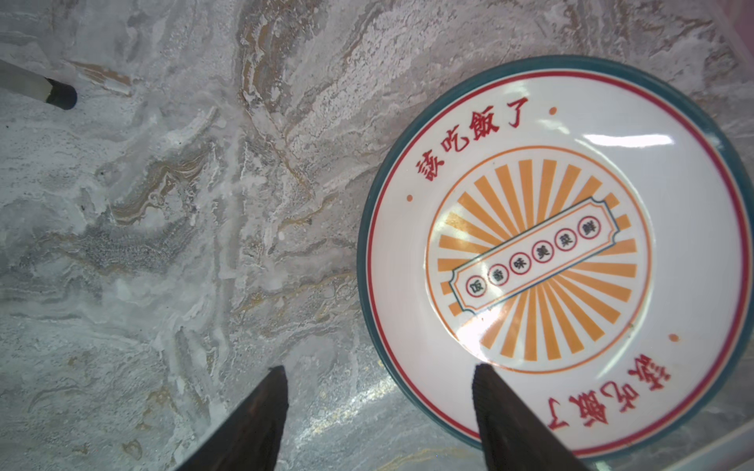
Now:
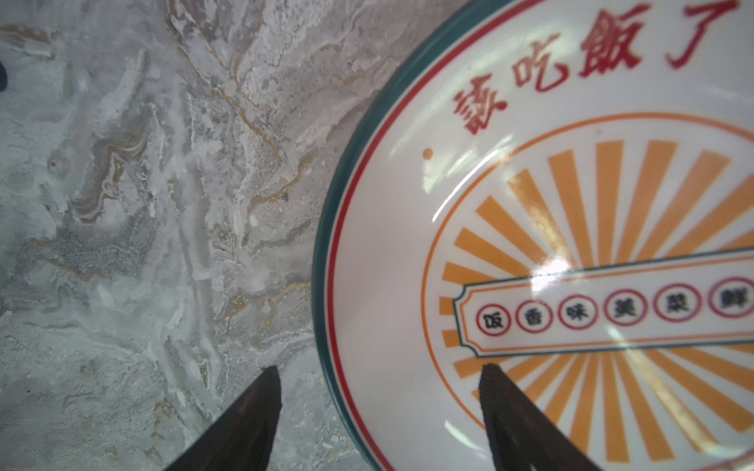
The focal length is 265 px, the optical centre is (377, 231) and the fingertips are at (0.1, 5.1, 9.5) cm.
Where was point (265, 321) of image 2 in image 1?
[277, 314]
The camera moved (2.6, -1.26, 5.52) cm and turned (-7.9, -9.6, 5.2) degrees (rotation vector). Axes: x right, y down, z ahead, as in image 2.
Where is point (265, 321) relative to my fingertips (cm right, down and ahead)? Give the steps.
In image 1: (277, 314)
Lens distortion: small
Corrected for the turn = (277, 314) rotated by (7.9, 9.6, -5.2) degrees = (333, 279)
Disparity in x = 333 - 265 = 68 px
Pixels from centre = 333 - 377 = -44 px
Depth = (focal length * move right - pixels from centre * move ahead) / disparity = (265 * 2.6 - (-44) * 5.52) / 68 = (689 - (-242.88)) / 68 = 931.88 / 68 = 13.7 cm
Right of the camera: about -5.8 cm
Down from the camera: about 4.4 cm
Offset = (right, down, depth) - fingertips = (-5.8, 4.4, 13.7) - (0.1, 5.1, 9.5) = (-5.9, -0.7, 4.2) cm
Between the fingers? no
